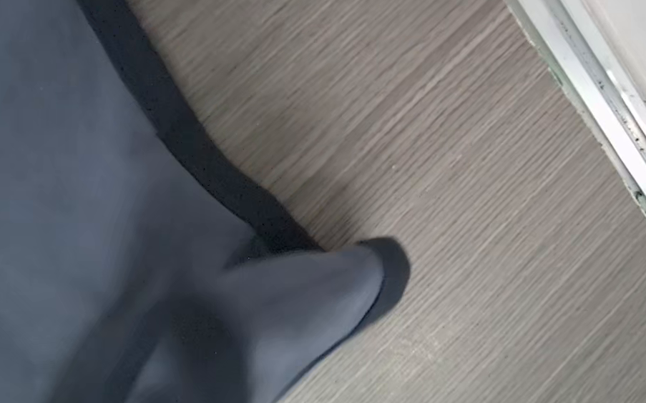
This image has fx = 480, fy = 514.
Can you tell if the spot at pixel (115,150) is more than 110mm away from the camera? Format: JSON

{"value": true}

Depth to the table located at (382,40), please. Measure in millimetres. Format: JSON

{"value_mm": 197}

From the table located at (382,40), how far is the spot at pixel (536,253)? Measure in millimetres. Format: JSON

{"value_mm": 116}

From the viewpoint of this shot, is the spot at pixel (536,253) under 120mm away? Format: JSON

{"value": false}

